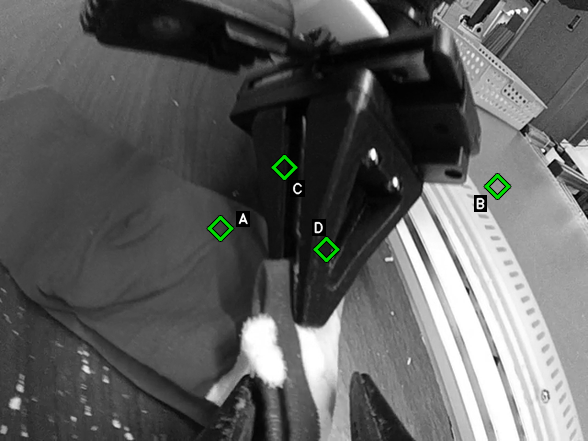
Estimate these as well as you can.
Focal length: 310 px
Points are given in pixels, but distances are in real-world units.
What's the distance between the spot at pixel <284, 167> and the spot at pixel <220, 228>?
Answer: Around 44 millimeters
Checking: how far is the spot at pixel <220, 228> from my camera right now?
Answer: Around 133 millimeters
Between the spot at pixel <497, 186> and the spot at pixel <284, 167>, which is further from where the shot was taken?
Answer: The spot at pixel <497, 186>
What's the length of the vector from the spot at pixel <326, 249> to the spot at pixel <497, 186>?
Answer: Around 278 millimeters
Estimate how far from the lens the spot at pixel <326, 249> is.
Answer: Around 100 millimeters
